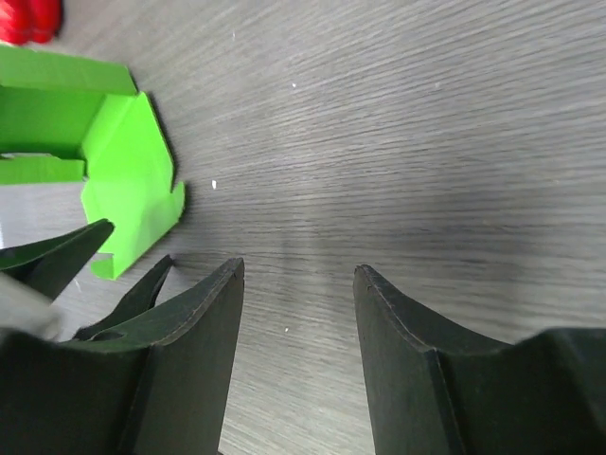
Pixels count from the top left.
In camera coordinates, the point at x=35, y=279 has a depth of 0.197 metres.
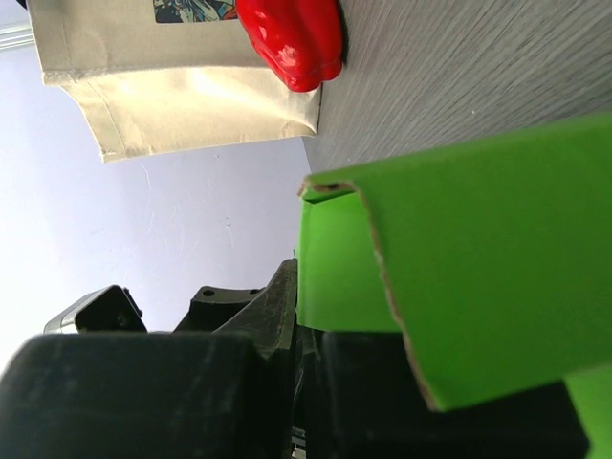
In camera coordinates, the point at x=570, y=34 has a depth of 0.094 metres.
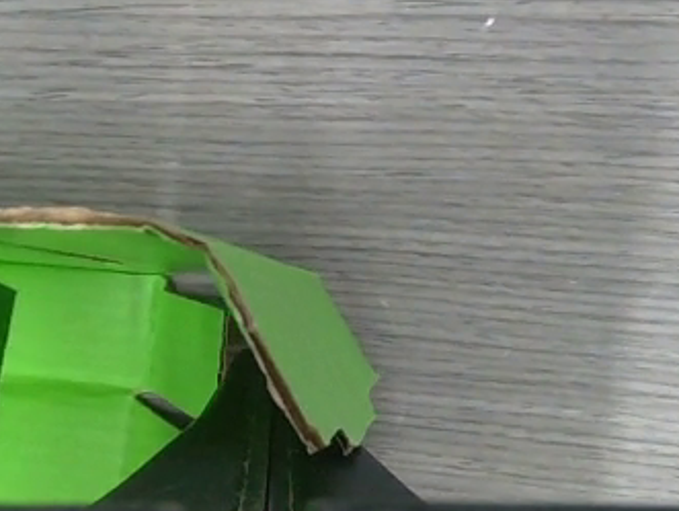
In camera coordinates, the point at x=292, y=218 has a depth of 0.152 metres.
